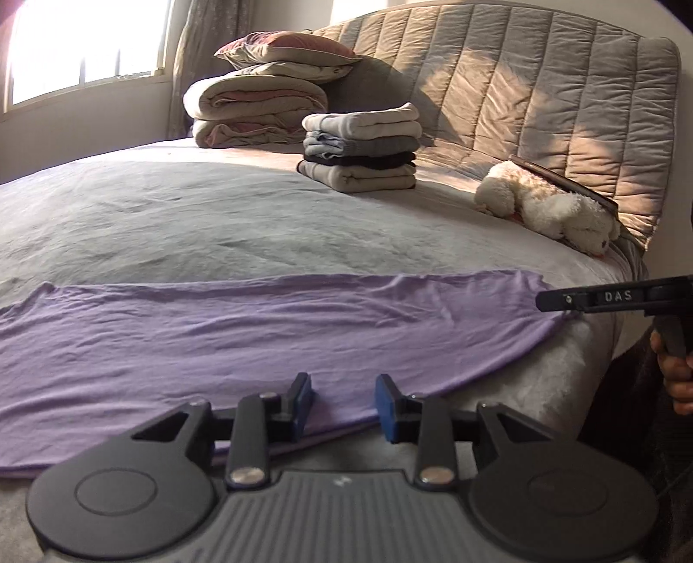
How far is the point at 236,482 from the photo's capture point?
5.5 cm

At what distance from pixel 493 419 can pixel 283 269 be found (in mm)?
232

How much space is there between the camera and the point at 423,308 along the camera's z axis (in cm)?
24.8

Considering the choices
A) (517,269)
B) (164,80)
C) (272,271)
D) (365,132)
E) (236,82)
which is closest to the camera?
(272,271)

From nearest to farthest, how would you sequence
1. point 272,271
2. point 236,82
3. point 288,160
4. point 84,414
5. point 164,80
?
point 84,414 → point 272,271 → point 288,160 → point 236,82 → point 164,80

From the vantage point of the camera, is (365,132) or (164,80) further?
(164,80)

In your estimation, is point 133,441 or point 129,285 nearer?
point 133,441

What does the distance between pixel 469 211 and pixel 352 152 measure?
23.1 cm

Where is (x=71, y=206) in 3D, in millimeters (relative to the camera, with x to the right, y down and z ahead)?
(-501, -182, 422)

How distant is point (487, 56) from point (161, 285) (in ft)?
3.402

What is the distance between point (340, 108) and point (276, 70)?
0.326 meters

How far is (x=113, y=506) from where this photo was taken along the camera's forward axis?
0.130 ft

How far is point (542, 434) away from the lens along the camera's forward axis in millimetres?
68

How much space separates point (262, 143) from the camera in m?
1.050

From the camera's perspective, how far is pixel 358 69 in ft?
3.520

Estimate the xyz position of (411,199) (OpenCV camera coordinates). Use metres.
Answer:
(0.125, -0.190, 0.553)

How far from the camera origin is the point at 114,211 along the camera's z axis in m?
0.394

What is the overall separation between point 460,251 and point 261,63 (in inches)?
51.94

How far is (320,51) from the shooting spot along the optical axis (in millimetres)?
954

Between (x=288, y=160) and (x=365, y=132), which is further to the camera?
(x=288, y=160)

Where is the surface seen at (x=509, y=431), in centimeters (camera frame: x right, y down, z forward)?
(4.7, 3.6, 7.8)

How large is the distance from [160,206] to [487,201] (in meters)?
0.560

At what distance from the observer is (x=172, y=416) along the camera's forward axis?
3.30 inches
